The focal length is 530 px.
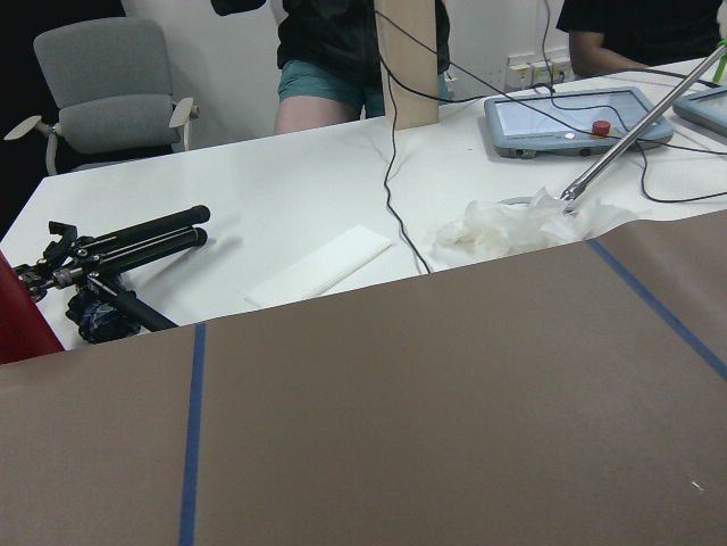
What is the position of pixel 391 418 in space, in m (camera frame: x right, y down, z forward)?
(0.021, 0.107, 0.400)

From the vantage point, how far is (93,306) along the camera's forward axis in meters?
0.638

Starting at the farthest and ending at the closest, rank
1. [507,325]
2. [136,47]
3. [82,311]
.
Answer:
[136,47] > [82,311] > [507,325]

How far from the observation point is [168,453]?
0.397 meters

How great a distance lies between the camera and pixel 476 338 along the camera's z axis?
0.454 metres

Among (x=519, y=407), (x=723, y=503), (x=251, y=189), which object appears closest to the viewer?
(x=723, y=503)

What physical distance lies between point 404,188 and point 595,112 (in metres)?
0.397

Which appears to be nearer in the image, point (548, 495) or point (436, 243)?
point (548, 495)

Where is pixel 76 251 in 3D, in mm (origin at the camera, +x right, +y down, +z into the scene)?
(-355, -30, 652)

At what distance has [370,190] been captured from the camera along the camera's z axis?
0.893 metres

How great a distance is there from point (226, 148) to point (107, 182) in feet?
0.790

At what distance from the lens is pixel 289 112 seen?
1.242 m

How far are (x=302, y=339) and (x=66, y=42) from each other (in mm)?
1786

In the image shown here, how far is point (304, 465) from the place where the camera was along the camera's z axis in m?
0.376

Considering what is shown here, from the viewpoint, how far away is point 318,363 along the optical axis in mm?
452

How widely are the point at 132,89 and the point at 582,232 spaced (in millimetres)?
1731

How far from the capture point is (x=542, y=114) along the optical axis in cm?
99.5

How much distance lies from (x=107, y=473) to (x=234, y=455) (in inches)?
3.75

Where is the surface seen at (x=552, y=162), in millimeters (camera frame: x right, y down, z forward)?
(319, -193, 895)

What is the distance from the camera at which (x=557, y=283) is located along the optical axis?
49.8cm

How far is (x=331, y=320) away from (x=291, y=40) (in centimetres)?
103.7

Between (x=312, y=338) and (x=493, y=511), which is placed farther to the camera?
(x=312, y=338)

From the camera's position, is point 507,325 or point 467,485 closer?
point 467,485
